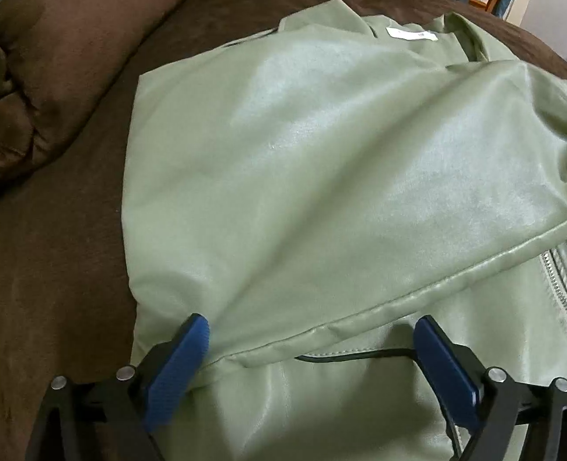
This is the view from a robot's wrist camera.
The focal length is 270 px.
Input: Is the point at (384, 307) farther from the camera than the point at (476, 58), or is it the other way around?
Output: The point at (476, 58).
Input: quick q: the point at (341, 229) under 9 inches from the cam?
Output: Yes.
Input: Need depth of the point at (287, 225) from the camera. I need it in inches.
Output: 4.4 inches.
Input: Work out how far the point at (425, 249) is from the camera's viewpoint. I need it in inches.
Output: 3.8 inches.
